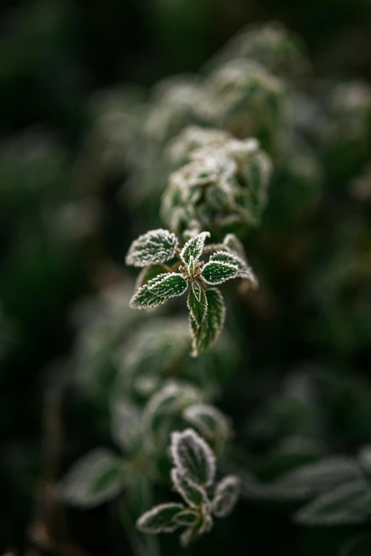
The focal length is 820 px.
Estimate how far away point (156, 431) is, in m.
0.406
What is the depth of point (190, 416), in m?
0.400
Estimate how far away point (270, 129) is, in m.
0.468
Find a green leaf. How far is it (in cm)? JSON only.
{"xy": [208, 323], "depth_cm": 35.7}
